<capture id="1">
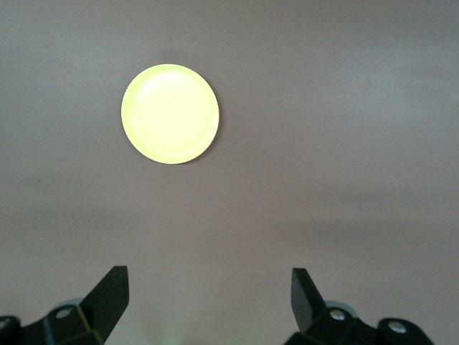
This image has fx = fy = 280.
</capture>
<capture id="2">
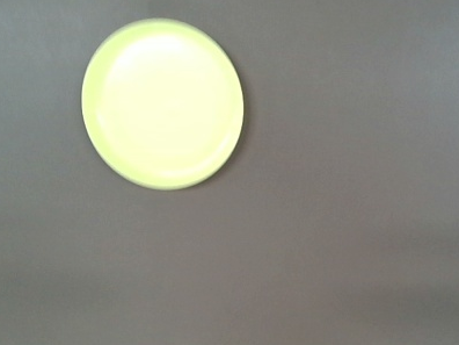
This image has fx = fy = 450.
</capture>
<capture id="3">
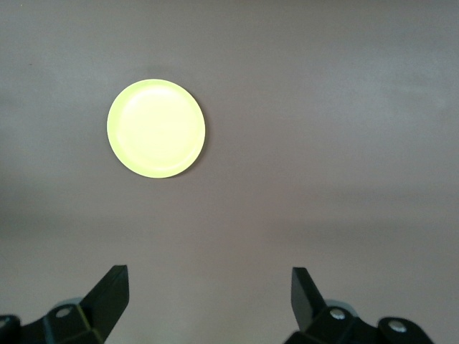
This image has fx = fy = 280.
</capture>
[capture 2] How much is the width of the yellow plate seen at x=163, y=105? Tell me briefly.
About 18.6 cm.

